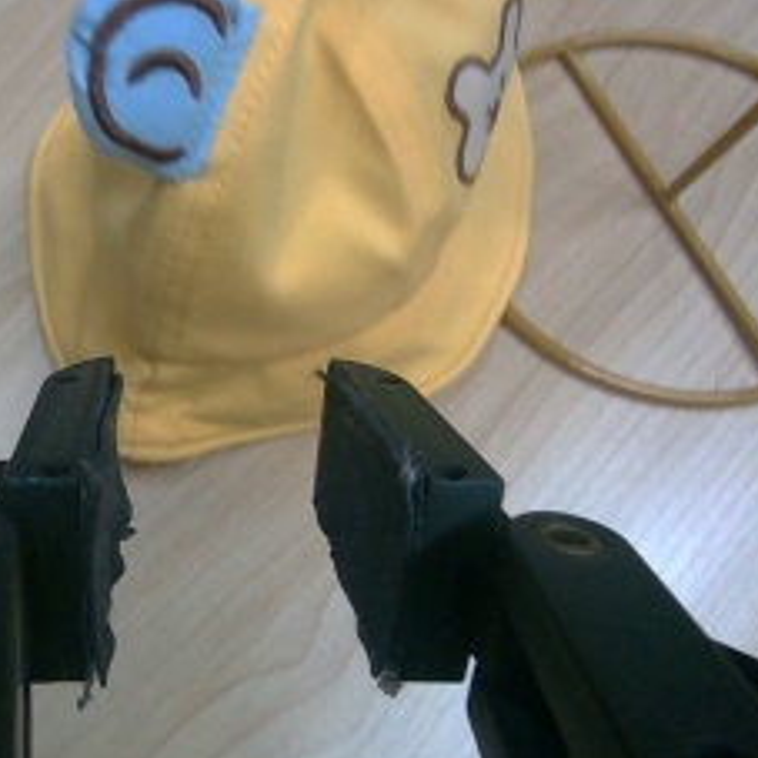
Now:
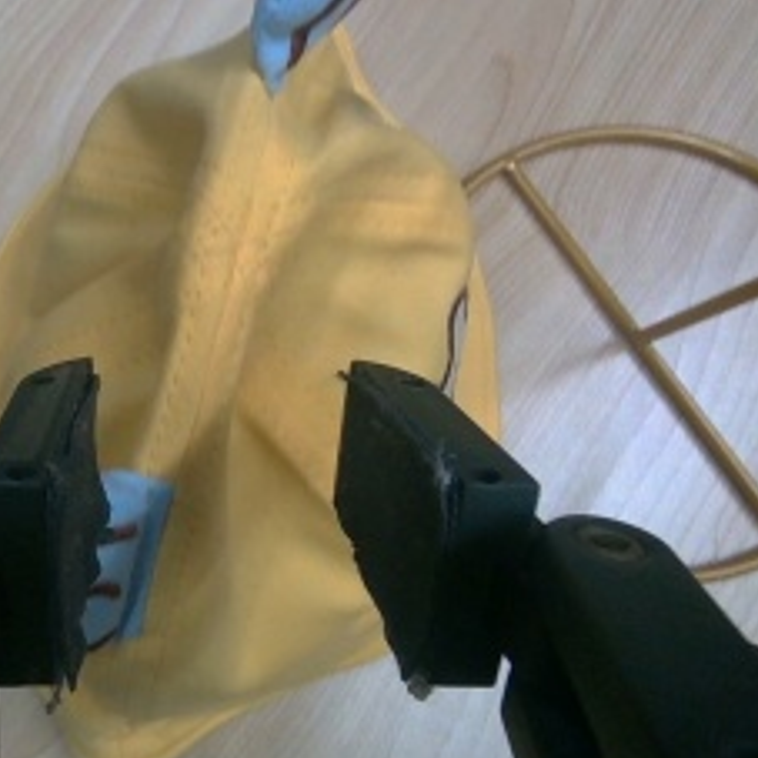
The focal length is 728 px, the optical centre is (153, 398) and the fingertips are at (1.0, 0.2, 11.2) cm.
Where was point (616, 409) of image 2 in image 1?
[637, 253]
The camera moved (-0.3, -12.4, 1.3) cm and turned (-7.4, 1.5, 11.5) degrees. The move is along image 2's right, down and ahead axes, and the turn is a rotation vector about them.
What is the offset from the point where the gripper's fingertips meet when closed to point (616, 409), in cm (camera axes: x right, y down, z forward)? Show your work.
In image 1: (637, 253)
Lens distortion: small
With the camera's turn undone = (637, 253) rotated by (7.4, -1.5, -11.5) degrees = (581, 60)
Shift in y = 60 - 409 = -349 px
Pixels from centre = 60 - 398 = -338 px
Depth = (focal length · move down - pixels from centre · move ahead) / shift = (728 · (-12.4) - (-338) · 1.3) / (-349) = (-9027.2 - (-439.4)) / (-349) = -8587.8 / (-349) = 24.6 cm
Right of the camera ≈ 15.8 cm
Down from the camera ≈ 0.4 cm
Offset = (right, down, depth) - fingertips = (15.8, 0.4, 24.6) - (1.0, 0.2, 11.2) = (14.8, 0.2, 13.4) cm
Between the fingers? no
